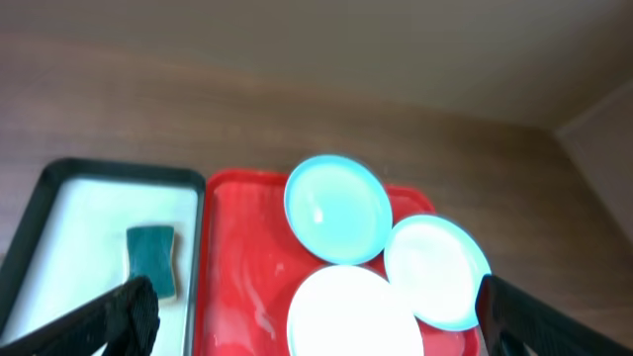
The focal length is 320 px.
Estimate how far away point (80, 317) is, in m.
0.068
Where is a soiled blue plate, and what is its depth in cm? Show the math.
Position in the image: (337, 206)
Endpoints: (296, 168), (379, 251)
Span in pixels = sqrt((379 - 296)^2 + (251 - 168)^2) = 117 px
Physical span: about 18.2 cm
Depth = focal length * physical span / span in pixels = 320 * 18.2 / 117 = 49.8 cm
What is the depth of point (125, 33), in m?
0.543
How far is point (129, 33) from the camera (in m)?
0.544
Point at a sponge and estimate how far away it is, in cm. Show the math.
Position in the image: (150, 238)
Endpoints: (128, 264), (171, 263)
Span in pixels = sqrt((171 - 128)^2 + (264 - 263)^2) = 43 px
Physical span: about 4.7 cm
Depth = focal length * physical span / span in pixels = 320 * 4.7 / 43 = 35.0 cm
